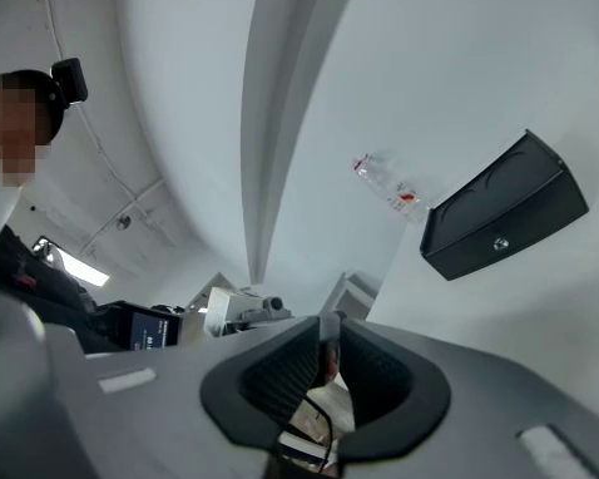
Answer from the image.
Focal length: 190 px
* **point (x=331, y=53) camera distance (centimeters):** 40.0
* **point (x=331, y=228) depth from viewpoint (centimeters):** 98.2
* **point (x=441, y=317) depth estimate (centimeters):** 24.1
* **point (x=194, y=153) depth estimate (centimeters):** 106.9
